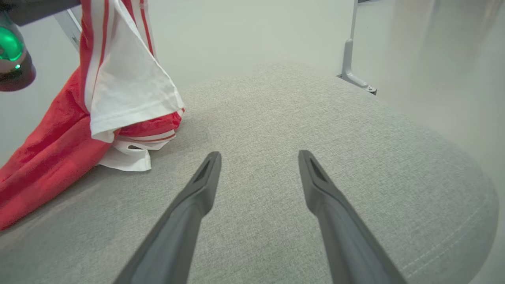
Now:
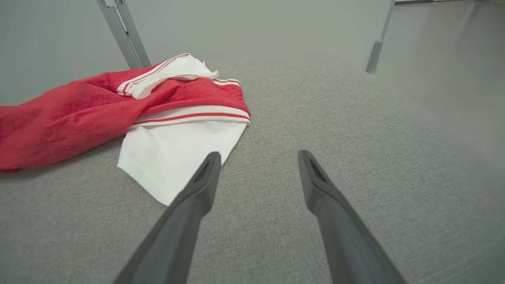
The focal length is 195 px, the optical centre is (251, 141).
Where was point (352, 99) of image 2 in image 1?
[321, 106]
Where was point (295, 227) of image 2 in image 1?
[275, 238]
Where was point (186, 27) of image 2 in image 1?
[162, 56]
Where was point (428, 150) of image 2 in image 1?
[393, 145]
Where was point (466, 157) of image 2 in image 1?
[430, 145]
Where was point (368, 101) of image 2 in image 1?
[335, 106]
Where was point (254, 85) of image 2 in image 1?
[229, 105]
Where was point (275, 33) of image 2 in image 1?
[248, 49]
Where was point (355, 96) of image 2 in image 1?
[323, 103]
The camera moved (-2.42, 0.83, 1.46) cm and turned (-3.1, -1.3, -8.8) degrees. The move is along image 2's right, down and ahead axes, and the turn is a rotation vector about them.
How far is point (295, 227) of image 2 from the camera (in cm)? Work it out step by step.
Match in image 1: (275, 238)
Lens distortion: small
Without the rotation = (275, 238) rotated by (3.1, 1.3, 8.8) degrees = (265, 228)
Disparity in x = 265 − 295 = -30 px
Pixels from centre = 265 − 251 = 14 px
Depth = (focal length × move right − pixels from centre × move ahead) / disparity = (195 × (-2.42) − 14 × 1.46) / (-30) = (-471.9 − 20.44) / (-30) = -492.34 / (-30) = 16.4 cm
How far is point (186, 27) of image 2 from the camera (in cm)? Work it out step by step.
Match in image 1: (162, 56)
Lens distortion: small
Without the rotation = (162, 56) rotated by (3.1, 1.3, 8.8) degrees = (180, 31)
Disparity in x = 180 − 186 = -6 px, too small to triangulate
Depth ≈ 65.8 cm
